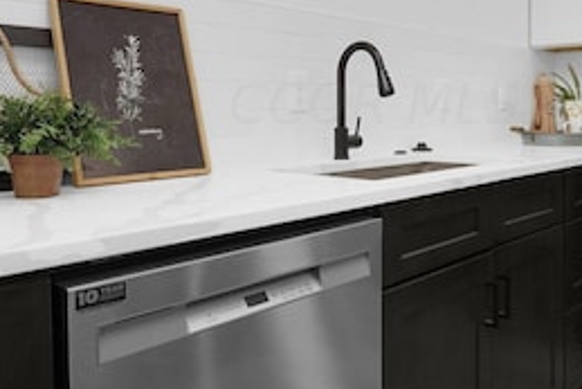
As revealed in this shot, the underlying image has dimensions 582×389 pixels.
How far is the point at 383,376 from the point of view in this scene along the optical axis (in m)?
1.45

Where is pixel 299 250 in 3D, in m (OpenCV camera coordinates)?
(0.02, 0.10, 1.22)

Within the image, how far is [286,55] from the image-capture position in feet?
6.72

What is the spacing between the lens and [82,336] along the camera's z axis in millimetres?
944

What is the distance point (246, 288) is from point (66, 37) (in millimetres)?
806

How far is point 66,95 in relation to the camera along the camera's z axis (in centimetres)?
147

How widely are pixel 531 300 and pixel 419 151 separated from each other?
2.27ft

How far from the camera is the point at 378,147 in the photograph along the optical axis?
2.38m

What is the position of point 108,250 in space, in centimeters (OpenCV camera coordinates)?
(-25, 7, 96)

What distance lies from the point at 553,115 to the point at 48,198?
7.91 ft

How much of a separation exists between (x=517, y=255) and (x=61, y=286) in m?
1.37

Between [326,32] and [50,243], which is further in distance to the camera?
[326,32]

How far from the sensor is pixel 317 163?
2116 millimetres

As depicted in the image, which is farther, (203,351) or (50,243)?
(203,351)

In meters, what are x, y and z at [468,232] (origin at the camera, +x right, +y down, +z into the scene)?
(0.48, 0.10, 1.68)

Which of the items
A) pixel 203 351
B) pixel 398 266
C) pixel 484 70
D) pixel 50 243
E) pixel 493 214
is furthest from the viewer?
pixel 484 70

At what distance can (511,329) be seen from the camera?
6.17 feet

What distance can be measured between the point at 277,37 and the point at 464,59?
1.14 meters

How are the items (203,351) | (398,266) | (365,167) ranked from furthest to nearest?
(365,167) → (398,266) → (203,351)

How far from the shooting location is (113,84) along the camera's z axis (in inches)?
63.9

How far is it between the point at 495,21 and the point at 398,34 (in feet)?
2.73

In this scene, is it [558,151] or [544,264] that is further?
[558,151]

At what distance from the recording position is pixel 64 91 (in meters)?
1.52
